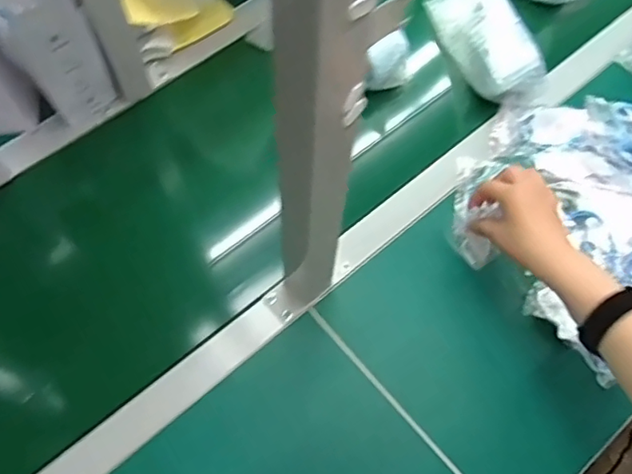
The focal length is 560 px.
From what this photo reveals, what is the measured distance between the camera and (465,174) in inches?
26.30

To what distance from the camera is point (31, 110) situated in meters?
0.671

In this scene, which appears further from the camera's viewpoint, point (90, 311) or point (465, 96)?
point (90, 311)

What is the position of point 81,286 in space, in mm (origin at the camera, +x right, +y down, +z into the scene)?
(-348, 76, 823)

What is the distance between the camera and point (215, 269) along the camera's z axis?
1026 millimetres

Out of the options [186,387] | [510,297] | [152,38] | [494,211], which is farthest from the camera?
[186,387]

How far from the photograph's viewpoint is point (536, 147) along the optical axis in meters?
0.696

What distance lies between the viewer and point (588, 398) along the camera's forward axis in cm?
61.2

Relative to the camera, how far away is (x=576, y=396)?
62.1 cm

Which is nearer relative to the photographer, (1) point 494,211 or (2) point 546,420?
(1) point 494,211

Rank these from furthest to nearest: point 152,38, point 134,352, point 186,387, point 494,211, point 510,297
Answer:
point 134,352 → point 186,387 → point 152,38 → point 510,297 → point 494,211

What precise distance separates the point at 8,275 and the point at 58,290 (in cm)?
7.4

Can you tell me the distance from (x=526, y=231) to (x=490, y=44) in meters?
0.343

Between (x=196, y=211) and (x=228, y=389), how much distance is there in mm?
447

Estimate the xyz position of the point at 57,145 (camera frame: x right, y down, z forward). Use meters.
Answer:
(-0.308, -0.107, 0.672)

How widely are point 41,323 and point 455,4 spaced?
2.392 ft

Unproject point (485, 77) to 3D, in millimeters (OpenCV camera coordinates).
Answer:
(208, -194, 707)

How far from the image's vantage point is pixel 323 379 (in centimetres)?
61.6

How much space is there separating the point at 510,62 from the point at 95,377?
0.736m

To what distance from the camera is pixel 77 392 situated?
82.7cm

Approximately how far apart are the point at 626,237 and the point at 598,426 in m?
0.210

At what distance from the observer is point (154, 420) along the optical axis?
753mm
